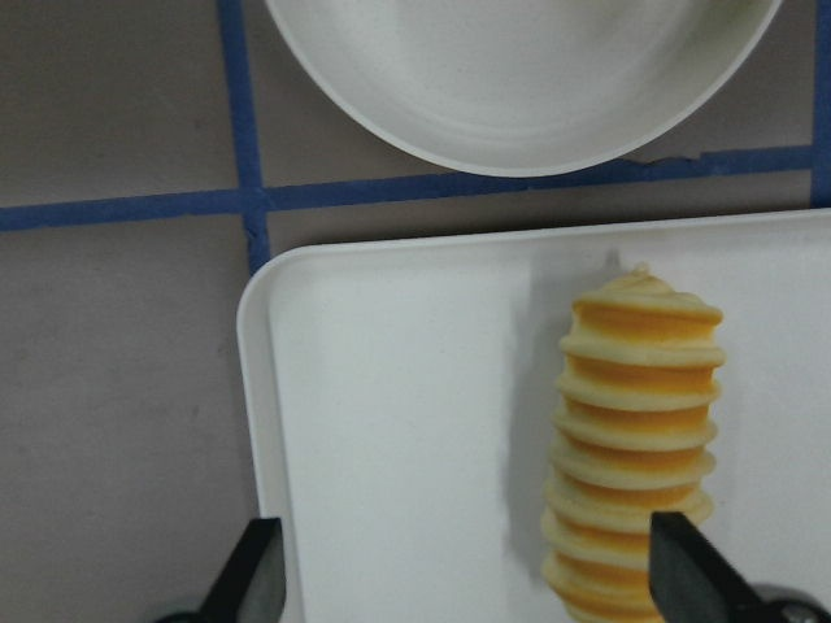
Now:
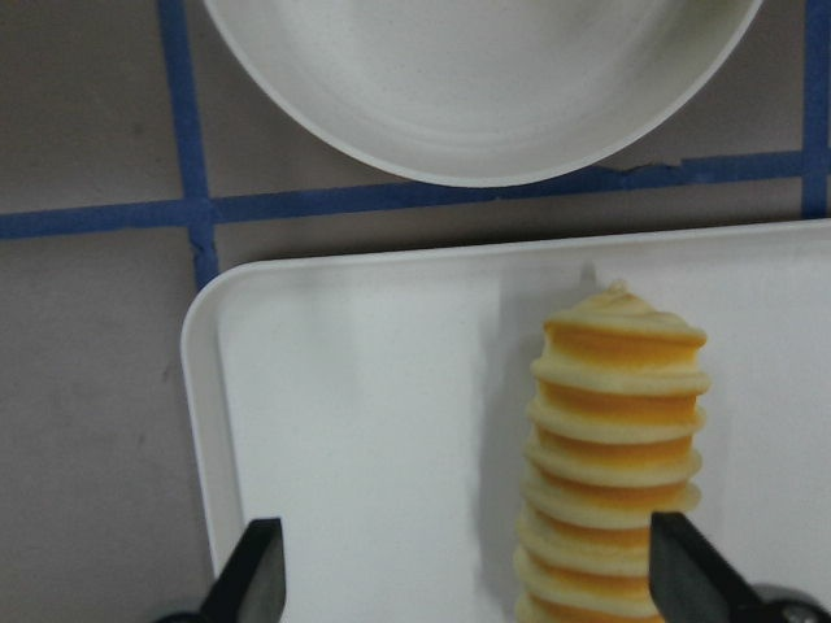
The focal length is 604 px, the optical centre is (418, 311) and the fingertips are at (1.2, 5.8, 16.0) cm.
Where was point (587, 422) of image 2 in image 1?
[613, 391]
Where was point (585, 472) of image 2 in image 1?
[611, 438]
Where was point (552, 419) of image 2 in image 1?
[580, 390]
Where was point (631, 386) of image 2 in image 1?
[654, 358]
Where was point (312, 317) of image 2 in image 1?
[356, 298]
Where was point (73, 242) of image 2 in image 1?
[135, 228]
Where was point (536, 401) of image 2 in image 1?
[565, 374]
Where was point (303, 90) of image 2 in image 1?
[356, 87]
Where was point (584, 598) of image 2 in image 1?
[609, 555]
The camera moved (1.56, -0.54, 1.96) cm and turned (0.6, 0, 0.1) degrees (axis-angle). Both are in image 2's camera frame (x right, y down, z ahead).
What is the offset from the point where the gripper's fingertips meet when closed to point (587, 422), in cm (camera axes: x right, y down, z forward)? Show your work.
Same point in image 1: (613, 391)
Lens distortion: small
With the camera's turn undone = (613, 391) rotated by (-0.6, 0, -0.1) degrees = (613, 397)
Disparity in x = 613 - 587 = 26 px
Pixels from centre = 613 - 418 = 195 px
Depth = (focal length * move right - pixels from centre * move ahead) / disparity = (604 * 1.56 - 195 * 1.96) / 26 = (942.24 - 382.2) / 26 = 560.04 / 26 = 21.5 cm
Right of the camera = (x - centre x) * depth / focal length = (587 - 418) * 21.5 / 604 = 6.0 cm
Down from the camera = (y - centre y) * depth / focal length = (422 - 311) * 21.5 / 604 = 4.0 cm
From the fingertips = (right, down, depth) - fingertips = (6.0, 4.0, 21.5) - (1.2, 5.8, 16.0) = (4.8, -1.8, 5.5) cm
If I closed now, would that point be between the fingertips? no
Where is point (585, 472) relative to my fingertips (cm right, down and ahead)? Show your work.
Same point in image 1: (611, 438)
Lens distortion: small
With the camera's turn undone = (611, 438) rotated by (-0.6, 0, -0.1) degrees = (612, 444)
Disparity in y = 444 - 472 = -28 px
Pixels from centre = 444 - 311 = 133 px
Depth = (focal length * move down - pixels from centre * move ahead) / disparity = (604 * (-0.54) - 133 * 1.96) / (-28) = (-326.16 - 260.68) / (-28) = -586.84 / (-28) = 21.0 cm
Right of the camera = (x - centre x) * depth / focal length = (585 - 418) * 21.0 / 604 = 5.8 cm
Down from the camera = (y - centre y) * depth / focal length = (472 - 311) * 21.0 / 604 = 5.6 cm
From the fingertips = (right, down, depth) - fingertips = (5.8, 5.6, 21.0) - (1.2, 5.8, 16.0) = (4.6, -0.2, 5.0) cm
If I closed now, would that point be between the fingertips? no
